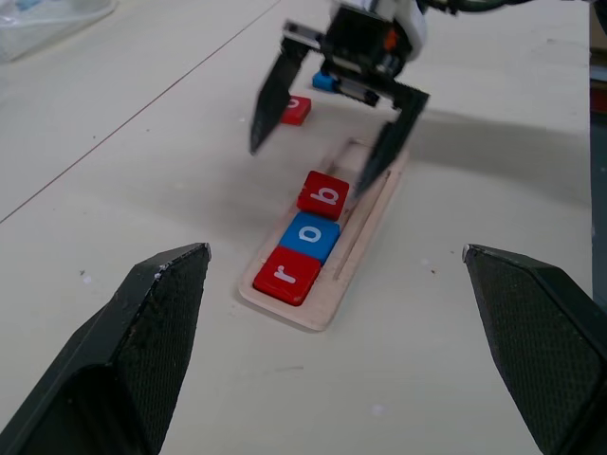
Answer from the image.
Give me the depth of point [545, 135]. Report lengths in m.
The depth is 0.307 m.
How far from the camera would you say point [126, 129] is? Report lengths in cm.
The camera is 31.7 cm from point [126, 129].
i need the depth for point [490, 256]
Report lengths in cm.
Somewhere near 9.0 cm.
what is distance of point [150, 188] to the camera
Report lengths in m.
Looks like 0.271 m.
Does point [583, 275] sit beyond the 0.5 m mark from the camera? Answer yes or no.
no
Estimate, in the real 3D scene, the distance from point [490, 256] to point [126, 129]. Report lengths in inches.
The distance is about 12.4 in.
